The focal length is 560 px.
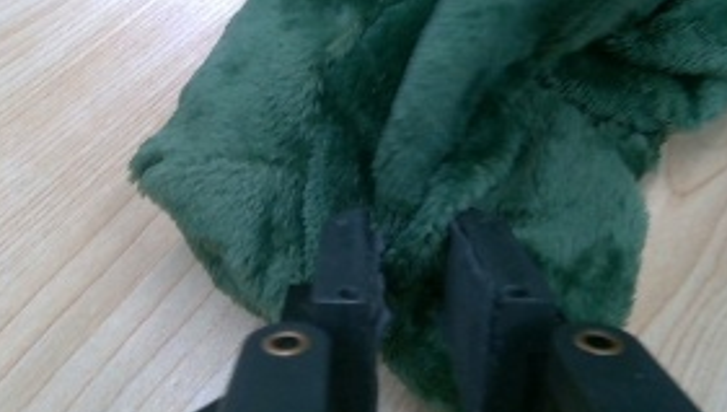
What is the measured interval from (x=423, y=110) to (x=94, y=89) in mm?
132

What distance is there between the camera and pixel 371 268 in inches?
3.43

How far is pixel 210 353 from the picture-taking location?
142mm

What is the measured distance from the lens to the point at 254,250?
0.11m

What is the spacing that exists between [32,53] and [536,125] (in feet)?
0.56

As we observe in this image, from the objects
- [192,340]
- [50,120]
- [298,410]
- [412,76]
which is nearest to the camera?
[298,410]

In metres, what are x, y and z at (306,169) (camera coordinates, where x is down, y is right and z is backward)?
(-0.007, -0.012, -0.115)

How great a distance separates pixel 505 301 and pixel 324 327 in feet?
0.08

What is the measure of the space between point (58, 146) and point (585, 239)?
0.16 metres

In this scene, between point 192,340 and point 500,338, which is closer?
point 500,338

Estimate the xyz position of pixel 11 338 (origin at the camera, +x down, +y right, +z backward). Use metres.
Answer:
(0.035, -0.094, -0.145)

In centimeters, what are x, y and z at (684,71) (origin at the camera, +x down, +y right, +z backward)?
(-3.4, 8.0, -14.2)

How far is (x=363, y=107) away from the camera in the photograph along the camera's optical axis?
0.381 feet

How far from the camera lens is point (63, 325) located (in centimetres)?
14.7

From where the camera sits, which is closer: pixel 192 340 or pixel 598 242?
pixel 598 242

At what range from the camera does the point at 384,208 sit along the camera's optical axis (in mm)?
106

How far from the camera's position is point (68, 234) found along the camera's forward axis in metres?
0.16

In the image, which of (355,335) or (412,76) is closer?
(355,335)

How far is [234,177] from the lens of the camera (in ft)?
0.37

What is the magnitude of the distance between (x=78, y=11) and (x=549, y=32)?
0.563 ft

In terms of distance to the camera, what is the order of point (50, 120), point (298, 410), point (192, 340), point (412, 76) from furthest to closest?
point (50, 120) → point (192, 340) → point (412, 76) → point (298, 410)

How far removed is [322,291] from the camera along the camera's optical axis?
0.08m

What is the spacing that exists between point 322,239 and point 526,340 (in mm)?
36
